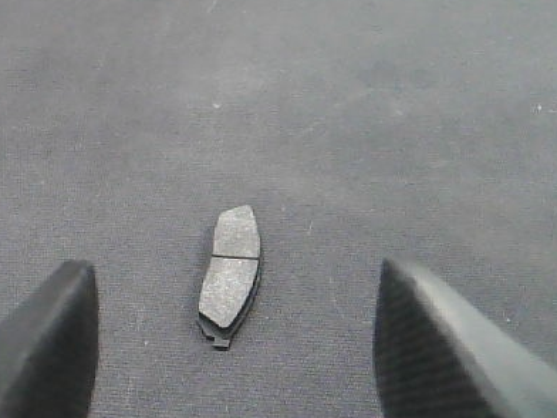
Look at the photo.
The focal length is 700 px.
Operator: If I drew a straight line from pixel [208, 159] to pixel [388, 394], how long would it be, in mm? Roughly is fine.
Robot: 450 mm
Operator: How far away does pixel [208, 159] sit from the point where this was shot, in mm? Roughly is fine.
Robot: 560 mm
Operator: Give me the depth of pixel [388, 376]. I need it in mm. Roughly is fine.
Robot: 120 mm
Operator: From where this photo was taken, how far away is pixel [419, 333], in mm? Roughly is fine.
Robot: 103 mm
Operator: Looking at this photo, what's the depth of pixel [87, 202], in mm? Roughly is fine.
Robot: 525 mm
